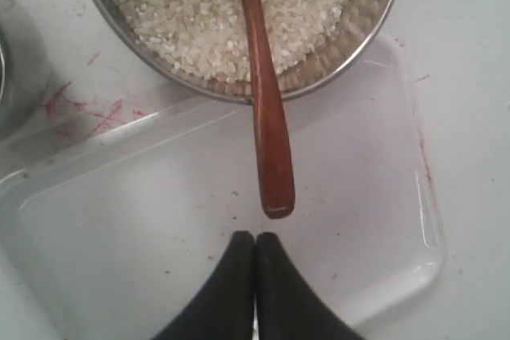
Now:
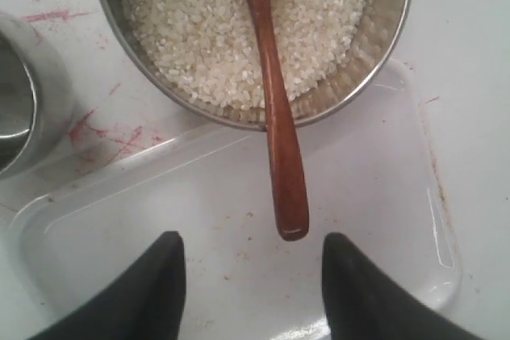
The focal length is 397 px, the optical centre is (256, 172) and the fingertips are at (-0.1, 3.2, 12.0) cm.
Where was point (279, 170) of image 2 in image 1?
[264, 146]
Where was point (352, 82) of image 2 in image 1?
[341, 56]
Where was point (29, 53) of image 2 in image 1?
out of view
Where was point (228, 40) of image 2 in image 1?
[213, 8]
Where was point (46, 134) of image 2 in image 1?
[17, 104]
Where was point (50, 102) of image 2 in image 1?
[21, 69]
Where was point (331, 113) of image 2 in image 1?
[319, 87]
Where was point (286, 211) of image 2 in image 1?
[271, 188]
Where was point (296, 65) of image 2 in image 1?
[284, 36]
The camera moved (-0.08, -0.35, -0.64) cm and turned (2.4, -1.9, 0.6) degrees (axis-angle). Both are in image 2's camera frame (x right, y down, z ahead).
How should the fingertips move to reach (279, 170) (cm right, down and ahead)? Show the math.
Same point in image 1: (264, 146)
Lens distortion: small
Without the rotation = (264, 146) rotated by (-2.4, 1.9, -0.6) degrees = (277, 162)
Shift in y = 162 - 170 = -8 px, too small to triangulate
Depth ≈ 17.7 cm
Right of the camera = (x - centre x) * depth / focal length = (279 - 256) * 17.7 / 397 = 1.0 cm
Down from the camera = (y - centre y) * depth / focal length = (170 - 172) * 17.7 / 397 = -0.1 cm
Offset = (right, down, depth) - fingertips = (1.0, -0.1, 17.7) - (-0.1, 3.2, 12.0) = (1.1, -3.3, 5.7) cm
Would the fingertips close on that exact spot? no
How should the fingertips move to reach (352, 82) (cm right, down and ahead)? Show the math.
Same point in image 1: (341, 56)
Lens distortion: small
Without the rotation = (341, 56) rotated by (-2.4, 1.9, -0.6) degrees = (353, 72)
Shift in y = 72 - 82 = -10 px
Pixels from centre = 72 - 172 = -100 px
Depth = (focal length * move down - pixels from centre * move ahead) / shift = (397 * (-0.35) - (-100) * (-0.64)) / (-10) = (-138.95 - 64) / (-10) = -202.95 / (-10) = 20.3 cm
Right of the camera = (x - centre x) * depth / focal length = (352 - 256) * 20.3 / 397 = 4.9 cm
Down from the camera = (y - centre y) * depth / focal length = (82 - 172) * 20.3 / 397 = -4.6 cm
Offset = (right, down, depth) - fingertips = (4.9, -4.6, 20.3) - (-0.1, 3.2, 12.0) = (5.0, -7.8, 8.3) cm
Would the fingertips close on that exact spot? no
